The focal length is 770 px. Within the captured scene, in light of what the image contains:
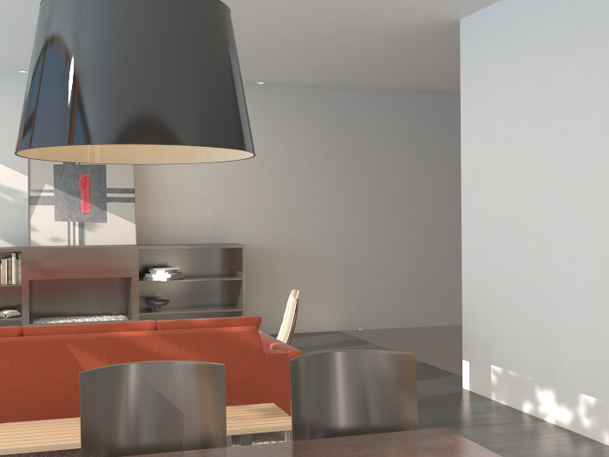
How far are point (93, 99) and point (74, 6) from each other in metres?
0.22

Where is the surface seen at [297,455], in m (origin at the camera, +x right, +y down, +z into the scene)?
(-0.02, 0.71, 2.41)

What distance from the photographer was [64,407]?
436 centimetres

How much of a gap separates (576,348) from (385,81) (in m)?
5.05

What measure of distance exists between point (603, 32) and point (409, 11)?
1779mm

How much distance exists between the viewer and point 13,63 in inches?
319

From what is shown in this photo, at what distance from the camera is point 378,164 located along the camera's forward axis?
10224 mm

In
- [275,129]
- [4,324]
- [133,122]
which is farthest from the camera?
[275,129]

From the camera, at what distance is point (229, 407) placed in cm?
449

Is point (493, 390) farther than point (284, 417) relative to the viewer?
Yes

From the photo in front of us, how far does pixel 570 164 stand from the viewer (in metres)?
5.33

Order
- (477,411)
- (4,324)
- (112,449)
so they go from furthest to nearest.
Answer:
(4,324) → (477,411) → (112,449)

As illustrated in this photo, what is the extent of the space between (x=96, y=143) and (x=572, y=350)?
4515 millimetres

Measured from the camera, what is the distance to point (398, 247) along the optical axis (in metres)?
10.3

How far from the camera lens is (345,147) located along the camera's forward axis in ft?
33.0

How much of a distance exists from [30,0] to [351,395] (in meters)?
4.43

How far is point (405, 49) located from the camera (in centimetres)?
779

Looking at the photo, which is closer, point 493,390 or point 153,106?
point 153,106

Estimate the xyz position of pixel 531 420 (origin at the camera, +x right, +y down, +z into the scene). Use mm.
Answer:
(1615, 1371, 5613)

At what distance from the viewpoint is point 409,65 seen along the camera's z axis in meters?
8.59

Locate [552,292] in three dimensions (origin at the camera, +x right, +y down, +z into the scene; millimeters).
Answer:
(1740, 448, 5531)

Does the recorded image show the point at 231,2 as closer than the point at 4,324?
Yes

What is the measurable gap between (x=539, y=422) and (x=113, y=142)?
4767 millimetres
